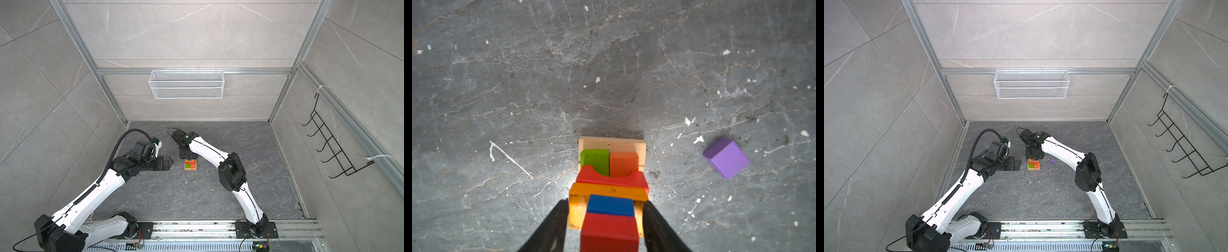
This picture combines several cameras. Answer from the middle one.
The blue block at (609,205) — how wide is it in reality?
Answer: 1.1 centimetres
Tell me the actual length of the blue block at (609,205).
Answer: 2.8 centimetres
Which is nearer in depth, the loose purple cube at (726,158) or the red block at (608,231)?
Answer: the red block
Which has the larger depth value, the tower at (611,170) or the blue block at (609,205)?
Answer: the tower
